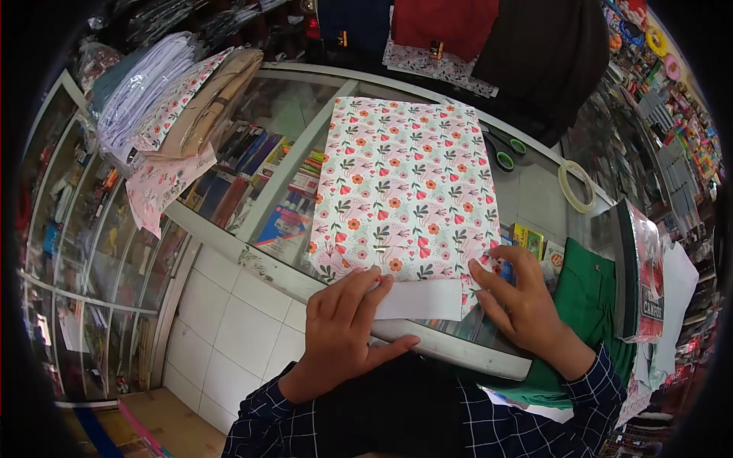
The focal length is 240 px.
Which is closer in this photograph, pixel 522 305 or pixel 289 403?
pixel 522 305

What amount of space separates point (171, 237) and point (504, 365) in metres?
1.75

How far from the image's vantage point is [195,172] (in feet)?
0.93

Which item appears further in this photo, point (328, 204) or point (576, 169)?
point (576, 169)

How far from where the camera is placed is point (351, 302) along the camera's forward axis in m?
0.21

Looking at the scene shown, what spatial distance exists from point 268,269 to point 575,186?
20.57 inches

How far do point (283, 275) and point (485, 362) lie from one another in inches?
9.61

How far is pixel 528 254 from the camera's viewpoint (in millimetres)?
200

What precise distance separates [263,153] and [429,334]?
1.835 ft

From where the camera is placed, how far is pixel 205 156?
0.29 meters

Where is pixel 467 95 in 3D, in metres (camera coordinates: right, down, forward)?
(0.725, -1.064, 1.435)

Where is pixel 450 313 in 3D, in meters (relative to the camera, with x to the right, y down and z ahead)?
(0.084, 0.082, 0.232)

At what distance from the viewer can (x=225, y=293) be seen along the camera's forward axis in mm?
1291

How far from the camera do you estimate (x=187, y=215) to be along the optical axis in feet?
0.83

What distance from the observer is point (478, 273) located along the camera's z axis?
0.775 feet

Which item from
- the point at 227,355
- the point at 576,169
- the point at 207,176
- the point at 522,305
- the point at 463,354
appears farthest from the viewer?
the point at 227,355

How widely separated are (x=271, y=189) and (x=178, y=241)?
144.0 cm

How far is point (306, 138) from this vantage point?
30.6 centimetres

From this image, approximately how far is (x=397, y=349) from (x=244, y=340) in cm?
145.1

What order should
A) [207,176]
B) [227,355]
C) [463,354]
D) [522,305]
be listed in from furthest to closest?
[227,355]
[207,176]
[463,354]
[522,305]

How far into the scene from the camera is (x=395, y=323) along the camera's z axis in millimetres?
227

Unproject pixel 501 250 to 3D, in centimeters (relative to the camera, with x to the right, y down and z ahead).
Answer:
(13.5, 1.5, 21.8)

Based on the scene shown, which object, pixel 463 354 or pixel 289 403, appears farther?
pixel 289 403
